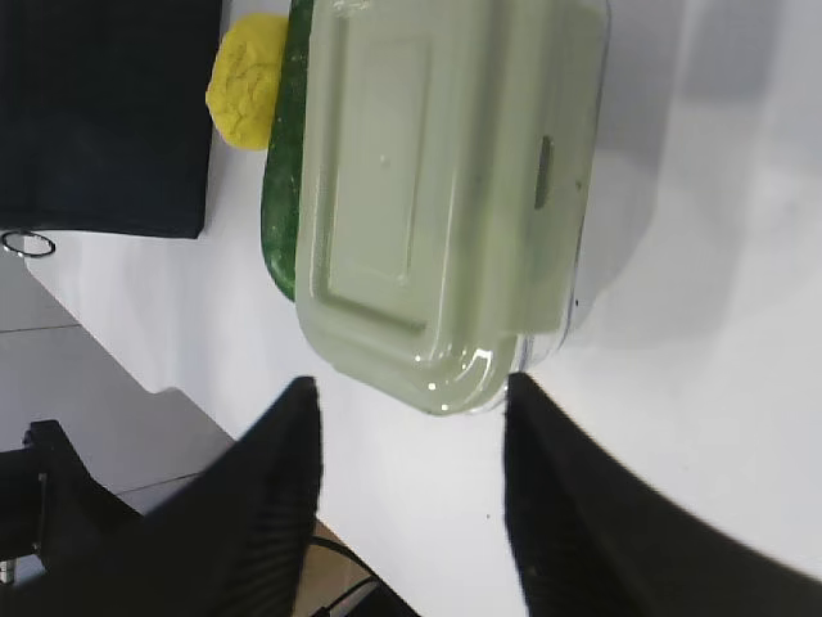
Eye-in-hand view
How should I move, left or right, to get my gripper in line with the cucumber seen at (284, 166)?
Left
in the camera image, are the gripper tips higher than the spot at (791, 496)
Yes
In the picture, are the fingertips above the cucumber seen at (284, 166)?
No
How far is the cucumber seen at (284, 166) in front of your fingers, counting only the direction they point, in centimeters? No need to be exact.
18 cm
